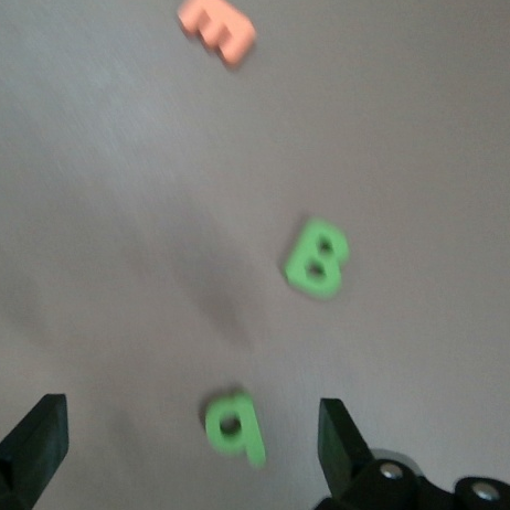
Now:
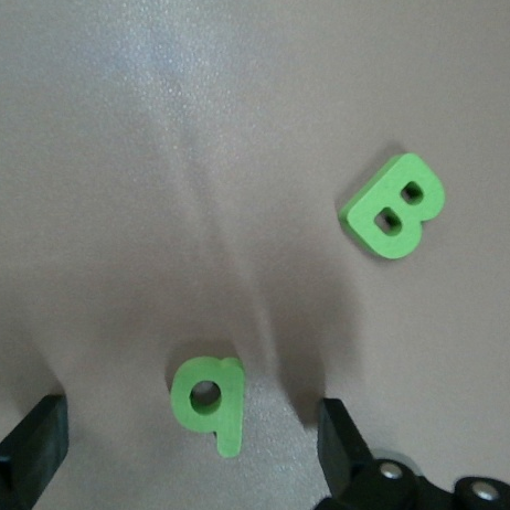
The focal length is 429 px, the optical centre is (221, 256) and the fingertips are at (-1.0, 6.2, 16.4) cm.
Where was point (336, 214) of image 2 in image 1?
[279, 271]
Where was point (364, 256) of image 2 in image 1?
[308, 300]
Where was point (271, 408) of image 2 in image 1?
[280, 423]
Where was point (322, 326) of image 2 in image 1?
[298, 357]
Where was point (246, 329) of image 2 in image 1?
[245, 369]
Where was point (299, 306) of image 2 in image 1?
[277, 345]
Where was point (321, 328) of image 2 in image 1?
[298, 359]
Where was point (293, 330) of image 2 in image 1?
[278, 362]
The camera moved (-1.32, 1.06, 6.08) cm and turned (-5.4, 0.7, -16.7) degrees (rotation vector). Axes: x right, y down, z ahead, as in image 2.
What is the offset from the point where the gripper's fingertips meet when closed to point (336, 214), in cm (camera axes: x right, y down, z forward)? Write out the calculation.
In image 1: (279, 271)
Lens distortion: small
Corrected for the turn = (279, 271) rotated by (5.4, -0.7, 16.7) degrees = (273, 246)
Parallax in x = 273 - 336 = -63 px
Pixels from centre = 273 - 221 = 52 px
Depth = (focal length * move right - pixels from centre * move ahead) / parallax = (429 * (-1.32) - 52 * 6.08) / (-63) = (-566.28 - 316.16) / (-63) = -882.44 / (-63) = 14.0 cm
Right of the camera = (x - centre x) * depth / focal length = (336 - 221) * 14.0 / 429 = 3.8 cm
Down from the camera = (y - centre y) * depth / focal length = (214 - 256) * 14.0 / 429 = -1.4 cm
Offset = (right, down, depth) - fingertips = (3.8, -1.4, 14.0) - (-1.0, 6.2, 16.4) = (4.8, -7.6, -2.4) cm
Between the fingers? no
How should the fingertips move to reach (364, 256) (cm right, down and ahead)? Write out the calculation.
In image 1: (308, 300)
Lens distortion: small
Corrected for the turn = (308, 300) rotated by (5.4, -0.7, 16.7) degrees = (292, 282)
Parallax in x = 292 - 364 = -72 px
Pixels from centre = 292 - 221 = 71 px
Depth = (focal length * move right - pixels from centre * move ahead) / parallax = (429 * (-1.32) - 71 * 6.08) / (-72) = (-566.28 - 431.68) / (-72) = -997.96 / (-72) = 13.9 cm
Right of the camera = (x - centre x) * depth / focal length = (364 - 221) * 13.9 / 429 = 4.6 cm
Down from the camera = (y - centre y) * depth / focal length = (256 - 256) * 13.9 / 429 = 0.0 cm
Offset = (right, down, depth) - fingertips = (4.6, 0.0, 13.9) - (-1.0, 6.2, 16.4) = (5.6, -6.2, -2.5) cm
Between the fingers? no
